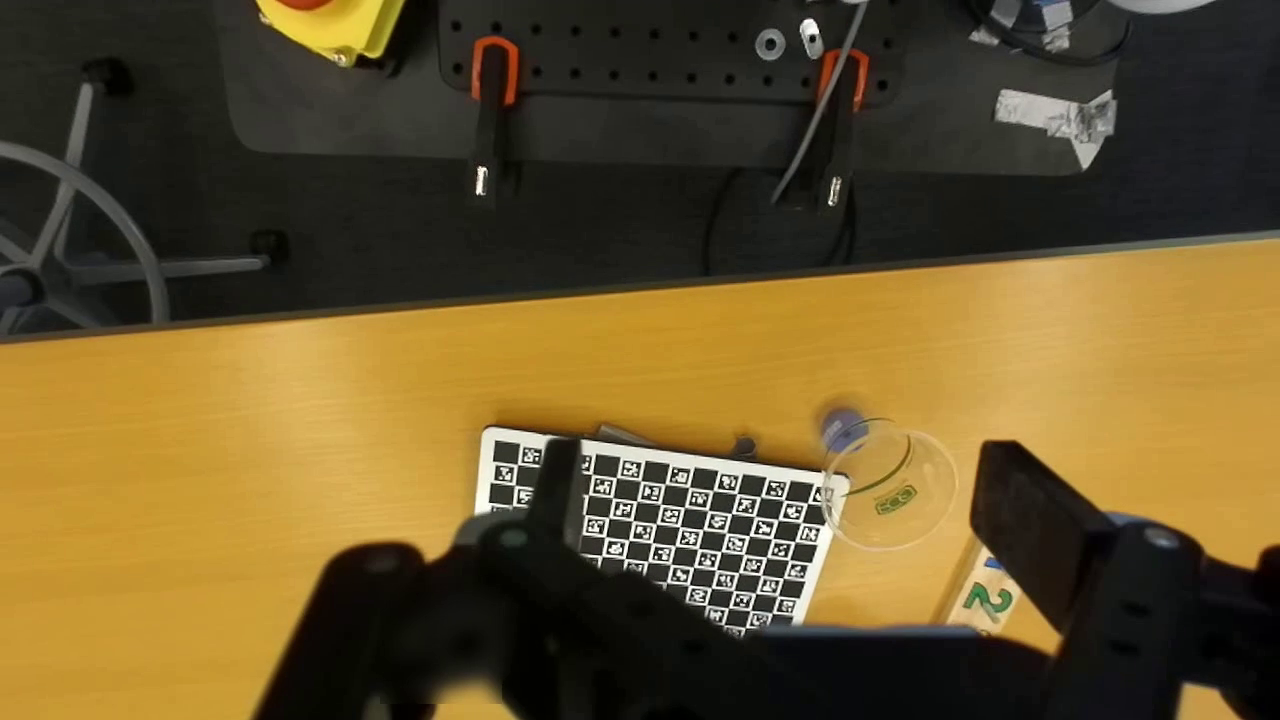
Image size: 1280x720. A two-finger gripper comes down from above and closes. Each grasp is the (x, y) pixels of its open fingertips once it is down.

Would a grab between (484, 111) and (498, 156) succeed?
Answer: No

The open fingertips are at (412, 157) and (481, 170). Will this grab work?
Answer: No

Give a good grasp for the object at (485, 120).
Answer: [[466, 117], [522, 125]]

